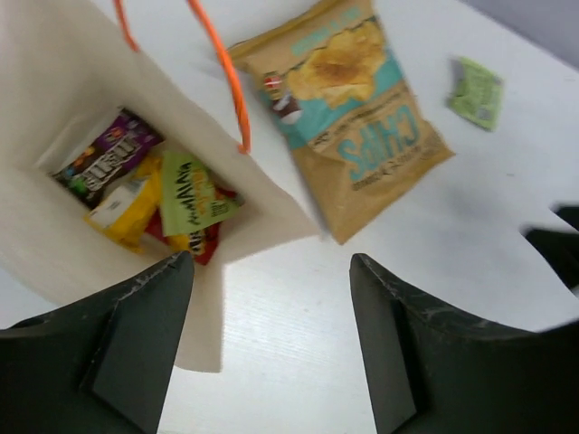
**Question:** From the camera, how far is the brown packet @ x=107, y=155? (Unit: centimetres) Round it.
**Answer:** 38 centimeters

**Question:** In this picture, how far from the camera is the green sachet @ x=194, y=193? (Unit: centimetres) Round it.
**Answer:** 39 centimeters

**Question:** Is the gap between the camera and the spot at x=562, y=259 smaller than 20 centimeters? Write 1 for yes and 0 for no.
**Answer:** 0

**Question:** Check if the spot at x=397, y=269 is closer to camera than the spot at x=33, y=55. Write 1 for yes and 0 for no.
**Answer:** 0

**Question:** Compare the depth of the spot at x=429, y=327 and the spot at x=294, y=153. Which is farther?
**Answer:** The spot at x=294, y=153

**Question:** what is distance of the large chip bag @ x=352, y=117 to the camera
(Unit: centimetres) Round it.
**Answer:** 42 centimeters

